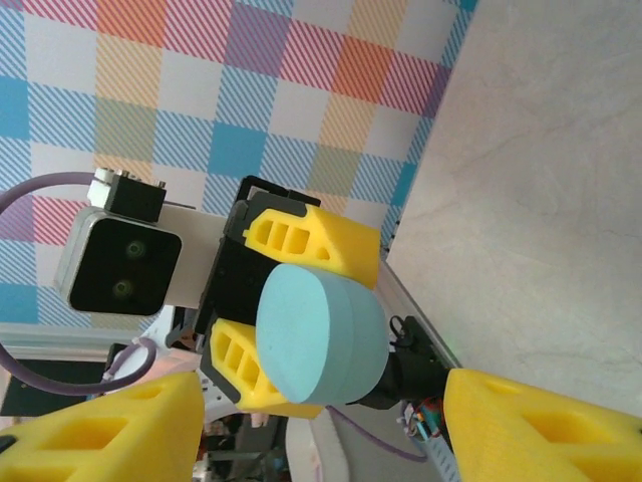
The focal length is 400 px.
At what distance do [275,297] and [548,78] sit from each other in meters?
0.44

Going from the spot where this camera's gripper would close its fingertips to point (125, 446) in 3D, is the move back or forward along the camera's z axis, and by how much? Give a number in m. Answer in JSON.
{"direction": "back", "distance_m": 0.032}

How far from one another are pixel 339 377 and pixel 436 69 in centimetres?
68.6

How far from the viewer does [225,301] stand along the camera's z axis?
0.20 m

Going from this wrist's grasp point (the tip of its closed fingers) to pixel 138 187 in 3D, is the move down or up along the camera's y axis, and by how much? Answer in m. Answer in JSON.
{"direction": "up", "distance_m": 0.060}

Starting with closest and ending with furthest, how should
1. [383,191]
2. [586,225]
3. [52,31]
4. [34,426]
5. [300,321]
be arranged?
[34,426] → [300,321] → [586,225] → [52,31] → [383,191]

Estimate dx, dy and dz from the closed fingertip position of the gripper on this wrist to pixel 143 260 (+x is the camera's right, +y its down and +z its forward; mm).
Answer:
(-77, -27, 79)

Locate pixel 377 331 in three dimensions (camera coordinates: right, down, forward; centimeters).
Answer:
(1.8, 2.6, 11.5)

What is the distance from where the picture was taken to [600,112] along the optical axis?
1.198 ft

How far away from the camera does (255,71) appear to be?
61.2 cm

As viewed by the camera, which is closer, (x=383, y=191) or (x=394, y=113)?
(x=394, y=113)

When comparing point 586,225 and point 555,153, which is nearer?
point 586,225

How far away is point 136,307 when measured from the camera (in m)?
0.17

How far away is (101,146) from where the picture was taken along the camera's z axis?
24.19 inches

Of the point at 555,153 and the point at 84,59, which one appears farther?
the point at 84,59

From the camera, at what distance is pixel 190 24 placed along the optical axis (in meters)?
0.56

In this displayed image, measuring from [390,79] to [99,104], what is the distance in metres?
0.46

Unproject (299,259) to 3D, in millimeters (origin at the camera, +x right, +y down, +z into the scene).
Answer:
(-6, 6, 149)

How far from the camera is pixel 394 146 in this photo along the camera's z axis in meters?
0.72

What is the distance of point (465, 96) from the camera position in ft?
1.84

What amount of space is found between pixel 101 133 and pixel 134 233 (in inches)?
21.05

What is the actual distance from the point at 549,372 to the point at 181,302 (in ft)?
1.18

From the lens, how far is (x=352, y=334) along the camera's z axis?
0.11 meters

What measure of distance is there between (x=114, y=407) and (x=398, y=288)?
62.2cm

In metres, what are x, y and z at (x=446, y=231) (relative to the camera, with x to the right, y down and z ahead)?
(0.188, -0.016, 0.566)

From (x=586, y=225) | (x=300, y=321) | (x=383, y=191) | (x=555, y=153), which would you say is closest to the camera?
(x=300, y=321)

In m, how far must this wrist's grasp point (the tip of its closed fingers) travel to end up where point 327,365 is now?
0.01
